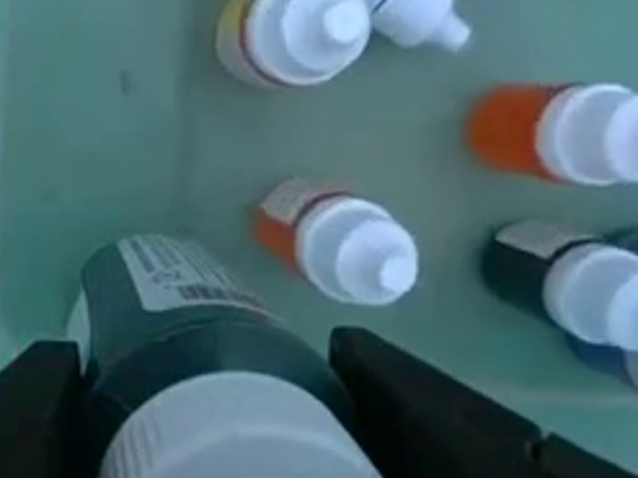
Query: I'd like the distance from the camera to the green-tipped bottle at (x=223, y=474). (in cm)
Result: about 7.6 centimetres
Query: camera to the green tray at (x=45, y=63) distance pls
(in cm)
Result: about 15.1 centimetres
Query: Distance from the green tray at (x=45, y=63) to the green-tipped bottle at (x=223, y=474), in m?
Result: about 0.102 metres
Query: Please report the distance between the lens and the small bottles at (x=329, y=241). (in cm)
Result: about 14.3 centimetres
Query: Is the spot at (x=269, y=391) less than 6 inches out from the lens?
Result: yes
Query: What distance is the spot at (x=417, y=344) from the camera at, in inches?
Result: about 7.4 inches
